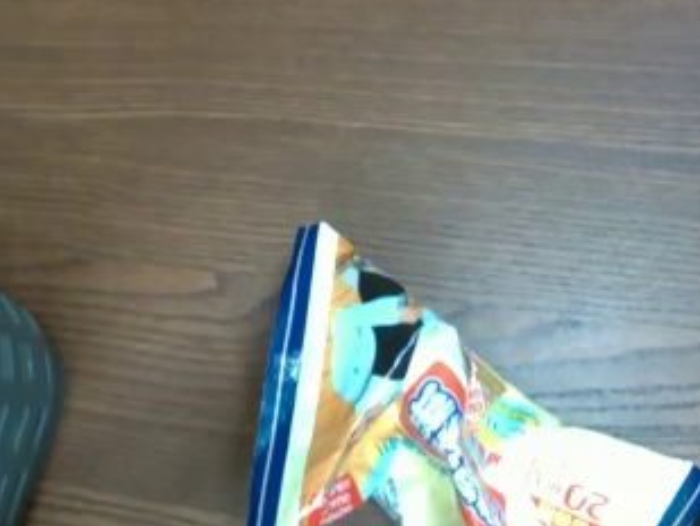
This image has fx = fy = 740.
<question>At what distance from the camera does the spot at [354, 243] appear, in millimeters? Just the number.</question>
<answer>393</answer>
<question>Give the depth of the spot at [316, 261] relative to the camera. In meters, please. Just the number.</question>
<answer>0.304</answer>
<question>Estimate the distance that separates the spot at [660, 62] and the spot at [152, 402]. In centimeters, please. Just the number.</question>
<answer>32.2</answer>
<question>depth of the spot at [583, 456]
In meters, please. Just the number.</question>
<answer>0.328</answer>
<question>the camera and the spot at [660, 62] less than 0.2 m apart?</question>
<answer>no</answer>
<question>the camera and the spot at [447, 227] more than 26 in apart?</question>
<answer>no</answer>
